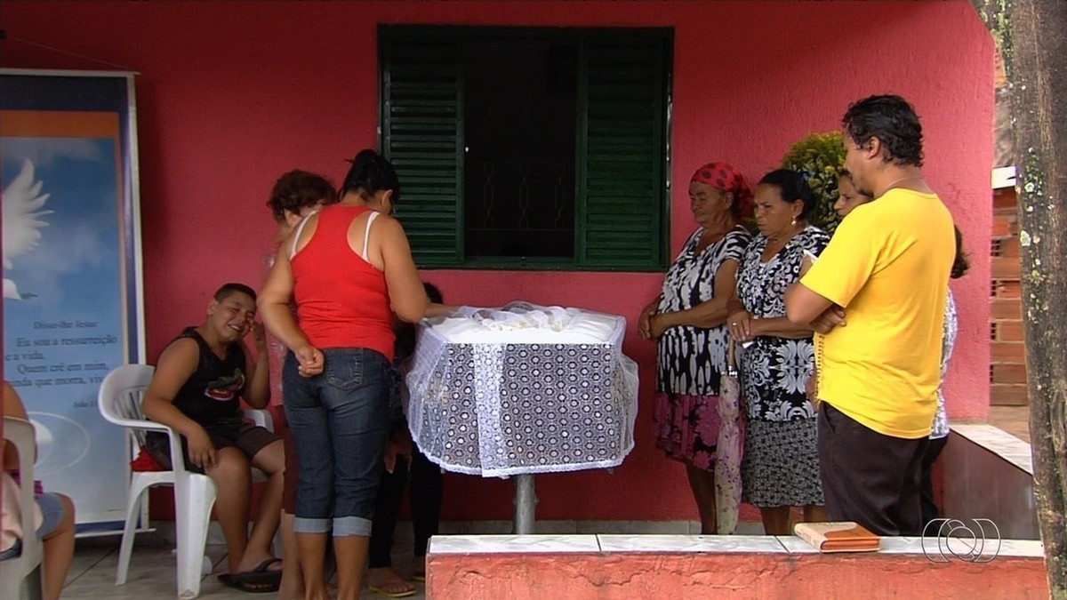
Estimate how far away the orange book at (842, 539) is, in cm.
256.8
